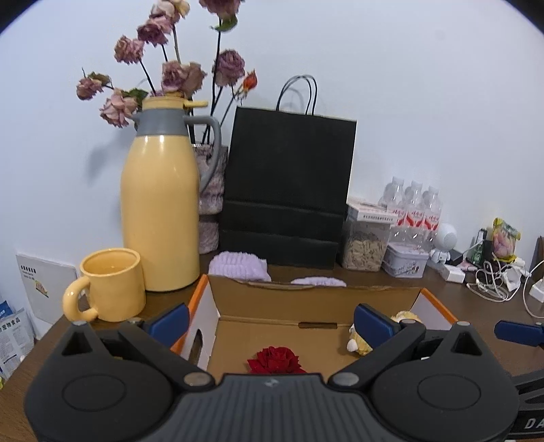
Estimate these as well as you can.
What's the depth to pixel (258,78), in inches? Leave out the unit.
20.4
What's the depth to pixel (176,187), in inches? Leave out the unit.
14.0
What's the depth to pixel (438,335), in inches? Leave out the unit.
3.2
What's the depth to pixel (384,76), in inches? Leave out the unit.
20.0
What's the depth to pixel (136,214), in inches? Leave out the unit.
13.5
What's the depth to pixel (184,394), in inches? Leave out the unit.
2.1
